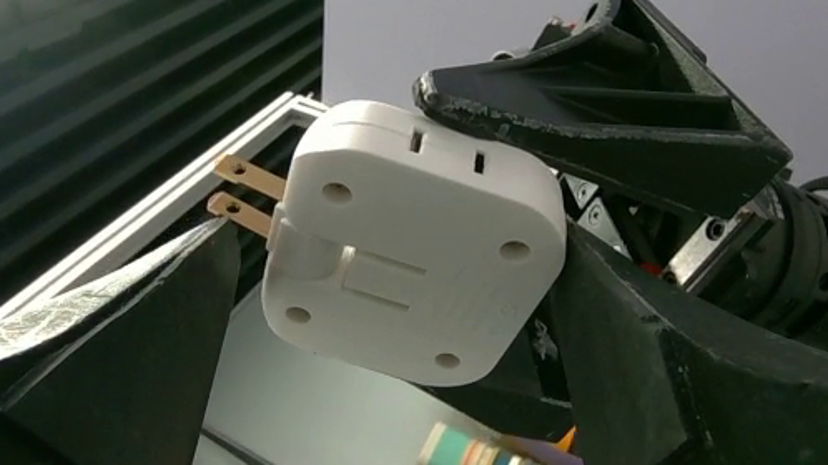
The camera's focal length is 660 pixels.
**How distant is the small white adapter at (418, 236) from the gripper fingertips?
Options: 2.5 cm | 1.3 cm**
2.5 cm

